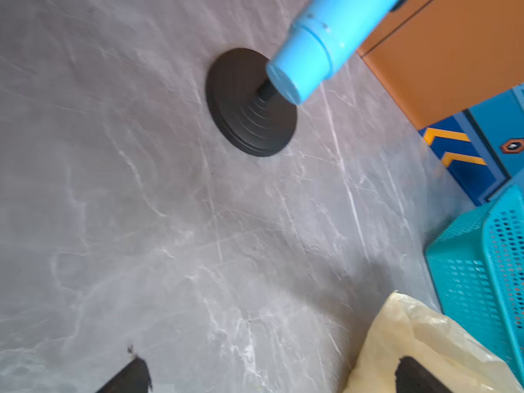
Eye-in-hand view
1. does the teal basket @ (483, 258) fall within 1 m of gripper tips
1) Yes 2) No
1
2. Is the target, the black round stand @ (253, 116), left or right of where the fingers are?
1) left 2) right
1
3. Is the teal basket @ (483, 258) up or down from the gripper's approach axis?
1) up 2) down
2
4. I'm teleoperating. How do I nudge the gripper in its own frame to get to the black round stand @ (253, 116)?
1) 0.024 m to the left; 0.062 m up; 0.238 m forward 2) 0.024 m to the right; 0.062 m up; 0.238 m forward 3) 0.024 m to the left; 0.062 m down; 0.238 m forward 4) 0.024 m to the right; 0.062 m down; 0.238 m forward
1
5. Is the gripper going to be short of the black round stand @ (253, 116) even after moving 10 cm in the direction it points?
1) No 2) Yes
2
